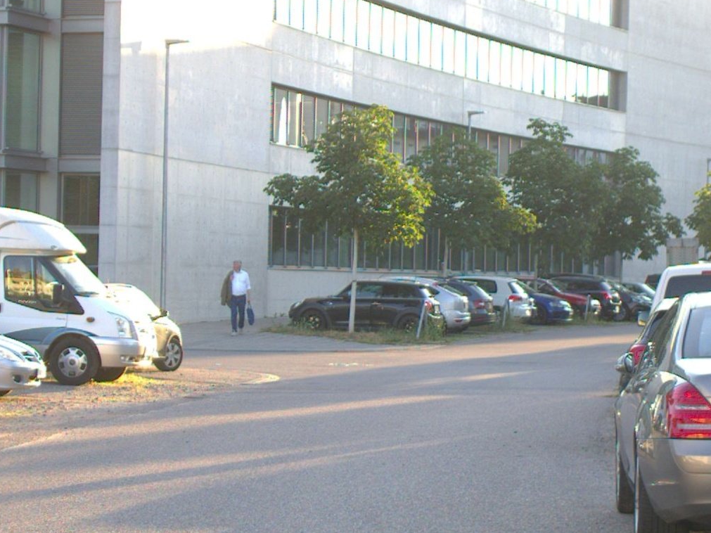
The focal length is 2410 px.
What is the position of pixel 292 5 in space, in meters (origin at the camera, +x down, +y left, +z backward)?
(-7.36, 1.78, -68.56)

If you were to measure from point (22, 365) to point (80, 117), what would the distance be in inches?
1188

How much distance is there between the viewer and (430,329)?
5805 cm

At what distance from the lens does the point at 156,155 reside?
5845 centimetres

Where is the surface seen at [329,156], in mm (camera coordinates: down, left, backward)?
(-3280, 774, -72299)

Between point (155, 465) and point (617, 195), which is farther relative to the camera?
point (617, 195)

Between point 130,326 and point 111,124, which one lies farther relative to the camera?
point 111,124

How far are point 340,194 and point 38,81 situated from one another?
849 centimetres

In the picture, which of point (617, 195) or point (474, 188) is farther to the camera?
point (617, 195)

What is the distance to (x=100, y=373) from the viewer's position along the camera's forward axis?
1400 inches

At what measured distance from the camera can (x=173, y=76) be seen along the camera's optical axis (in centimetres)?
5959

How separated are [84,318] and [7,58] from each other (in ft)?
77.2

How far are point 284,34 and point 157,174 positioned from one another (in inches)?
423

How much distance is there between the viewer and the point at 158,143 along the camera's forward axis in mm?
58532

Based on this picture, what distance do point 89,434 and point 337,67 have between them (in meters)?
48.3

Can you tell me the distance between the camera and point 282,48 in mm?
67935

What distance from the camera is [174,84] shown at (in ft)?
196

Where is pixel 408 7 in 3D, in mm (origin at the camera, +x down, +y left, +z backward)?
(-8497, -1735, -79746)

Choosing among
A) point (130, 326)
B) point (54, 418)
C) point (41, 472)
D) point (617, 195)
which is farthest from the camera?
point (617, 195)

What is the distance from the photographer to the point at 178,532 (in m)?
15.0

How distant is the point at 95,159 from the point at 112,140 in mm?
623

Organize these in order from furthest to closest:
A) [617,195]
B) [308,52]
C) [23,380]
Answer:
[617,195] > [308,52] > [23,380]

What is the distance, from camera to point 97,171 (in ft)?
198
